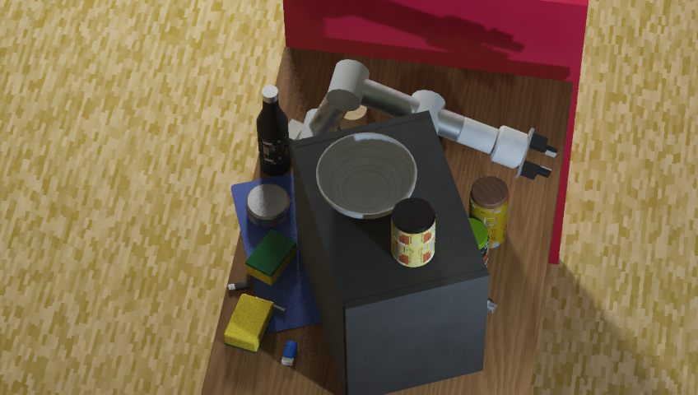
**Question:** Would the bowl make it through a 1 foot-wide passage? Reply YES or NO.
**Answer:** YES

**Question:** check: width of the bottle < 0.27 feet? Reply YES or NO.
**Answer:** YES

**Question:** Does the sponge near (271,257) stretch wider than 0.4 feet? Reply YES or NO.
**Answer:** NO

